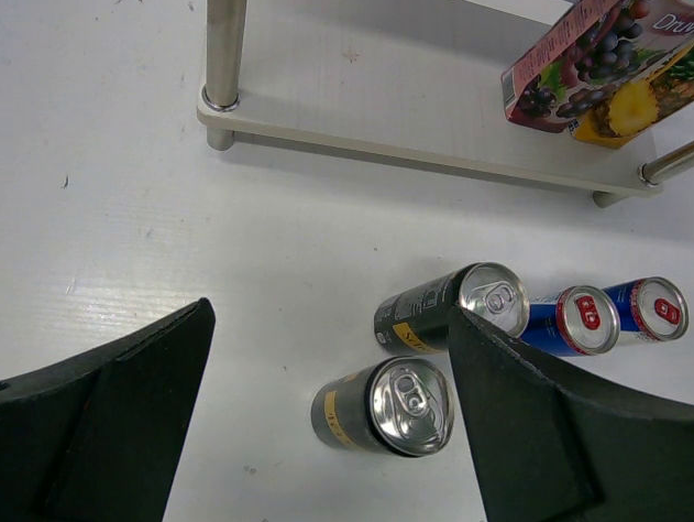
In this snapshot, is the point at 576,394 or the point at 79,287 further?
the point at 79,287

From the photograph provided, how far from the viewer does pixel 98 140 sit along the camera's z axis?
376 millimetres

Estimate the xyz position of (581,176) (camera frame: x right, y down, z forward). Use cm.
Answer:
(24.4, -8.8, 44.5)

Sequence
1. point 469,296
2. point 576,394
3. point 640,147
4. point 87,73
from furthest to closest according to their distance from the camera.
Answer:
point 640,147
point 87,73
point 469,296
point 576,394

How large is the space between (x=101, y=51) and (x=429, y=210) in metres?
0.352

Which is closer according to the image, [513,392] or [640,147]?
[513,392]

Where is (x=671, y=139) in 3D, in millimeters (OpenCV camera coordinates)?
(463, -173, 608)

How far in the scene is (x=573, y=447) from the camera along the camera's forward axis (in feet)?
0.224

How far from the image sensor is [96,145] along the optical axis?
0.375 metres

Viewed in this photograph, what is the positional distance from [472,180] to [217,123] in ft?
0.921

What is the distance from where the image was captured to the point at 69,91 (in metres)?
0.380

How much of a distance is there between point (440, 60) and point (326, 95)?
0.444ft

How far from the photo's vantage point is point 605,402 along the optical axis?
70 mm

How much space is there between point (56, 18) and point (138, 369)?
0.447m

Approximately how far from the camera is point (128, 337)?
0.109 m

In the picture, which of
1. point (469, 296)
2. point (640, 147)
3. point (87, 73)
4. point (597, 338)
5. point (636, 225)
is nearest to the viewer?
point (469, 296)

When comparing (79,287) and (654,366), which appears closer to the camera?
(79,287)

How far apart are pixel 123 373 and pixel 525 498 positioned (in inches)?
3.42

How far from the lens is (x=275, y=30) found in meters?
0.383

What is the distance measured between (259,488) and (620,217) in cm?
51.6

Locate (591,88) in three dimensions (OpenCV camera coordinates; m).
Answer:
(0.213, -0.150, 0.373)

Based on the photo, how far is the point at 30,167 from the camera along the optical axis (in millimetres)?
354

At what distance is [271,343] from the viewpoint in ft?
1.225
